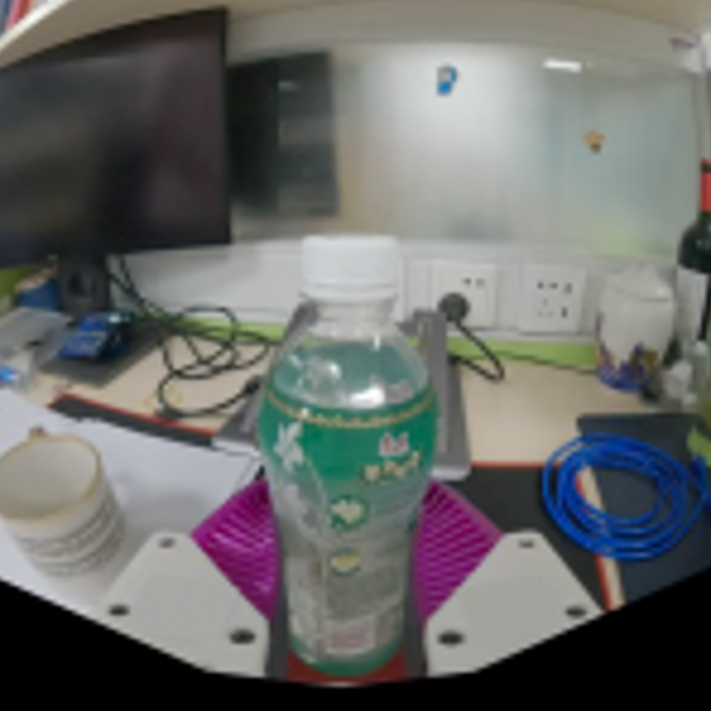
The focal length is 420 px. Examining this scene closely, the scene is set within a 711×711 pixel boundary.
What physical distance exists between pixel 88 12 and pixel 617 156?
0.66m

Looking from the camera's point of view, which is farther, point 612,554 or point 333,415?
point 612,554

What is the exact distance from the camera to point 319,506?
106 millimetres

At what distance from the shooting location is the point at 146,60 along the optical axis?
1.228ft

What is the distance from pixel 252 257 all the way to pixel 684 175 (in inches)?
23.74

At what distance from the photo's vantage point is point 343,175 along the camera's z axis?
49.4cm

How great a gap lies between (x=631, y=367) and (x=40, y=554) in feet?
1.75

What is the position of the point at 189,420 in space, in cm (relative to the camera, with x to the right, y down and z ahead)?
(-17.0, 7.0, 41.0)

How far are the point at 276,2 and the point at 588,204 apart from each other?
462 millimetres

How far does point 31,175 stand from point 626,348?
78.6 centimetres

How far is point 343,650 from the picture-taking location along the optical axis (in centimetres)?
13.9

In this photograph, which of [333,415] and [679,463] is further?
[679,463]

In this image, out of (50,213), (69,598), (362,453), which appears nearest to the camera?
(362,453)

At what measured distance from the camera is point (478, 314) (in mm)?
497

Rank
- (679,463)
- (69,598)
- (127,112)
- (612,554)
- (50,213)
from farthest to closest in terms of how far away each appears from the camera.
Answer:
(50,213), (127,112), (679,463), (612,554), (69,598)

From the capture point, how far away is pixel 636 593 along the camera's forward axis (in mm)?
192

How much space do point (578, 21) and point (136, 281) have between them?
742mm

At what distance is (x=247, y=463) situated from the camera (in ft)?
1.12

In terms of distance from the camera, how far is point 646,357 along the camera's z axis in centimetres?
37.2

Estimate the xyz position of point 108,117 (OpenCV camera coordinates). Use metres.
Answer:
(-0.317, -0.294, 0.402)

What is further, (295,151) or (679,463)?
(295,151)

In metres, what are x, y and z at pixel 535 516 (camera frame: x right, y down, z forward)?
(0.136, 0.125, 0.282)

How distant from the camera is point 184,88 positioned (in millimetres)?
401
